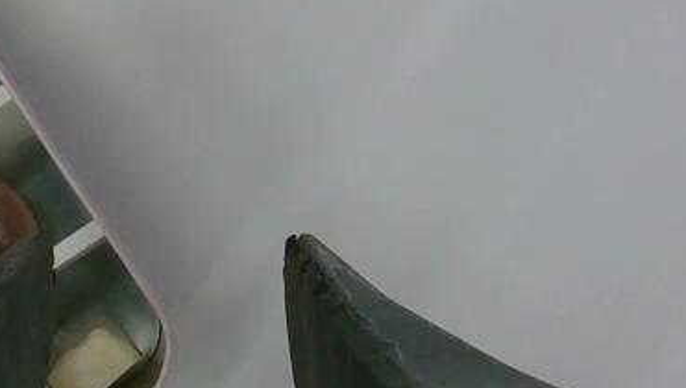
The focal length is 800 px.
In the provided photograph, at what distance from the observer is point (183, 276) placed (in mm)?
274

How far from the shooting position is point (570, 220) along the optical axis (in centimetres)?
31.8

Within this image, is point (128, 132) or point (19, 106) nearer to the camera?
point (19, 106)

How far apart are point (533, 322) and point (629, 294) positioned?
3.9 cm

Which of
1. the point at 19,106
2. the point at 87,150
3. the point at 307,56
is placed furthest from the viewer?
the point at 307,56

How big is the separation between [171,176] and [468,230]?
0.110m

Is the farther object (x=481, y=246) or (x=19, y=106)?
(x=481, y=246)

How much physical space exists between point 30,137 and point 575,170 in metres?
0.199

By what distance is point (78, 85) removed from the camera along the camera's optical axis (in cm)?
26.6

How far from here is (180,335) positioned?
0.272 metres

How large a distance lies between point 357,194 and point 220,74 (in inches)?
2.57

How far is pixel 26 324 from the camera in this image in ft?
0.367

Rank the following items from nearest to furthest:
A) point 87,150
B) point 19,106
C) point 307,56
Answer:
point 19,106 < point 87,150 < point 307,56

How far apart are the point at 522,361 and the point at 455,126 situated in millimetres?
88

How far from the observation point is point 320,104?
0.957 ft

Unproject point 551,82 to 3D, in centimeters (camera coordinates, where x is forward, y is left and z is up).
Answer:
(31.9, -7.6, 4.2)

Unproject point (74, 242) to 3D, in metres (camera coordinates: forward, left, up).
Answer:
(0.216, 0.075, -0.014)

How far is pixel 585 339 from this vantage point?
0.317 meters

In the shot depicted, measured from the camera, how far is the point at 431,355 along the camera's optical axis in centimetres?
9.3

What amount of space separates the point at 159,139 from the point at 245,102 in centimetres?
3.3

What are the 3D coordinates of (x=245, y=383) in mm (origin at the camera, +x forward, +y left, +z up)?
(278, 35, -65)

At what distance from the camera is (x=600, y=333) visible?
12.54 inches
